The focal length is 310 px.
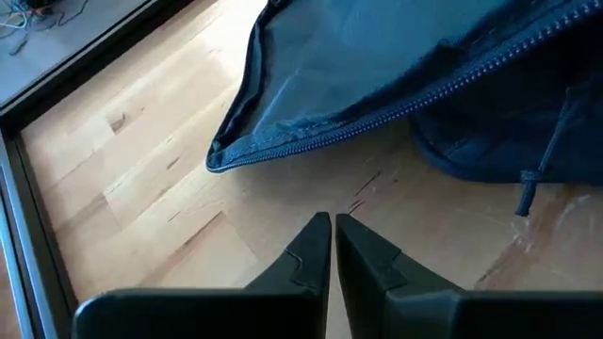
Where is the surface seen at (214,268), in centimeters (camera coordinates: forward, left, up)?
(18.4, 5.4, -5.8)

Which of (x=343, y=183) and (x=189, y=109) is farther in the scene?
(x=189, y=109)

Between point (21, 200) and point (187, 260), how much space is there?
0.508ft

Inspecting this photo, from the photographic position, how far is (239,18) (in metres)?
0.29

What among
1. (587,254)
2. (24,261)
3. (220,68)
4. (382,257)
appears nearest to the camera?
(382,257)

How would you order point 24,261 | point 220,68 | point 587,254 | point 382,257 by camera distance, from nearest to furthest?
point 382,257
point 587,254
point 24,261
point 220,68

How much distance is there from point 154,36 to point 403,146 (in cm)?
28.0

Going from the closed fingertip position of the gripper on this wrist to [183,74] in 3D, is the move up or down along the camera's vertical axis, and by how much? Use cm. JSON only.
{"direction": "up", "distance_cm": 10.7}

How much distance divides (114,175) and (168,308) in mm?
247

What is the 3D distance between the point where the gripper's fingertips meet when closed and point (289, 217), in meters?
0.08

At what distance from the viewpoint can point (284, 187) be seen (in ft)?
0.65

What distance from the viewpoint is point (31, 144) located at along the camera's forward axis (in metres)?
0.28

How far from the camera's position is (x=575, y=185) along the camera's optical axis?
155 mm

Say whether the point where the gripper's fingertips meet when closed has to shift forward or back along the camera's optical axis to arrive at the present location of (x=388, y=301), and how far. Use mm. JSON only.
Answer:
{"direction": "back", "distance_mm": 53}

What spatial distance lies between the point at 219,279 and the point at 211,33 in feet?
0.75

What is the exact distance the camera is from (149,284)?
0.622 ft

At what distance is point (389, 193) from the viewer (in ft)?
0.59

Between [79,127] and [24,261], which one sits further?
[79,127]

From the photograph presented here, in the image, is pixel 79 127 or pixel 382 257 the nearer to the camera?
pixel 382 257

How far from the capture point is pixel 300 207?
0.19 metres

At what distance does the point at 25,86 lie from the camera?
0.30 meters

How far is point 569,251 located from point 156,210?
241mm

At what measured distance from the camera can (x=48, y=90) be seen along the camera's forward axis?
0.983 ft

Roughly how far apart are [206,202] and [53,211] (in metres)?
0.14

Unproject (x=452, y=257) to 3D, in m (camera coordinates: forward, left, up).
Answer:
(0.155, -0.076, -0.044)

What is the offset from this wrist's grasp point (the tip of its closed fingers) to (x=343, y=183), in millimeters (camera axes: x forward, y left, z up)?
(79, -14, 12)

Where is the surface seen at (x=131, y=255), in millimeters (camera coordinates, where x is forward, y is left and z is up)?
(202, 115, -56)
